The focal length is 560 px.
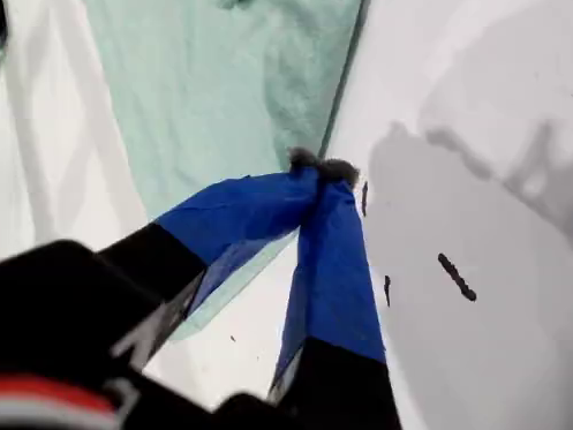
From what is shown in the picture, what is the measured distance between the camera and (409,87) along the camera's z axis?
7.61 inches

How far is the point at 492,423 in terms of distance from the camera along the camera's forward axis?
176mm

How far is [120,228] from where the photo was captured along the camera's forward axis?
0.376 meters

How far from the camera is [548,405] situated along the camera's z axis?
162 mm

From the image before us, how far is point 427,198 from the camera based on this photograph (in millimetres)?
190

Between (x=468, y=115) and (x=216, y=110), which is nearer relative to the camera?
(x=468, y=115)

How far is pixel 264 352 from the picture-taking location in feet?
0.866

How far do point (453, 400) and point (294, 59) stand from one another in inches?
5.50

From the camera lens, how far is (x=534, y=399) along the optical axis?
0.165m

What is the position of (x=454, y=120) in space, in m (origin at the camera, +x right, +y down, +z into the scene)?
(0.054, -0.030, 0.181)

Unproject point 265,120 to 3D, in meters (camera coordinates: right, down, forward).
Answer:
(-0.009, -0.041, 0.245)

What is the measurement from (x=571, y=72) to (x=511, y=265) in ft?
0.187

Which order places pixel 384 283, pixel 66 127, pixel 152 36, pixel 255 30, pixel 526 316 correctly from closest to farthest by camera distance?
pixel 526 316 → pixel 384 283 → pixel 255 30 → pixel 152 36 → pixel 66 127

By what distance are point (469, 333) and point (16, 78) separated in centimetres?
50.1

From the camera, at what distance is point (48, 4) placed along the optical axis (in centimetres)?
45.0

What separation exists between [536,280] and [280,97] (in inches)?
4.89

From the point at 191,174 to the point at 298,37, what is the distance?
0.104 metres

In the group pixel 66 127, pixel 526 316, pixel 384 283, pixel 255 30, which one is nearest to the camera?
pixel 526 316

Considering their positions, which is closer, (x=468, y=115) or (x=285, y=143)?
(x=468, y=115)

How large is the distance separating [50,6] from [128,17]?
0.489 feet

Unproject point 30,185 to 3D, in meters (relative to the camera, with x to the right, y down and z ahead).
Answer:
(-0.230, -0.027, 0.524)

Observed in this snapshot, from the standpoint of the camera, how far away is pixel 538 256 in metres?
0.162

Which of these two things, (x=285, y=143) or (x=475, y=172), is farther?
(x=285, y=143)
